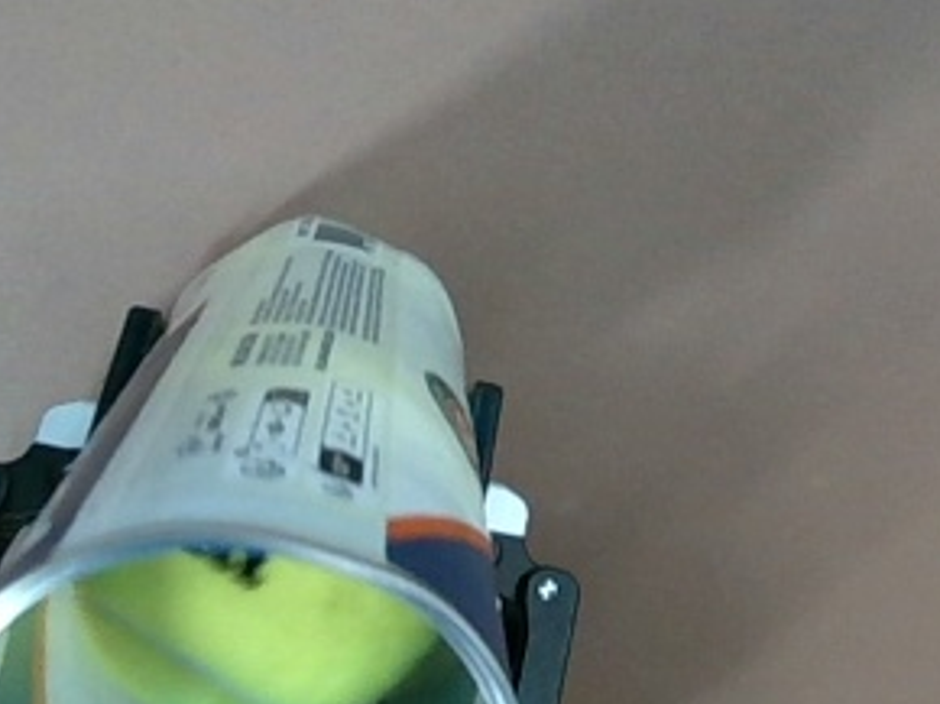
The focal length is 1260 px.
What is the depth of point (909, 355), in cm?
37.3
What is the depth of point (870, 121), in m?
0.35
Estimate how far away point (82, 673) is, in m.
0.19
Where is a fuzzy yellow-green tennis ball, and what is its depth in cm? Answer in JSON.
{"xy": [244, 643], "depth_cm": 19.4}
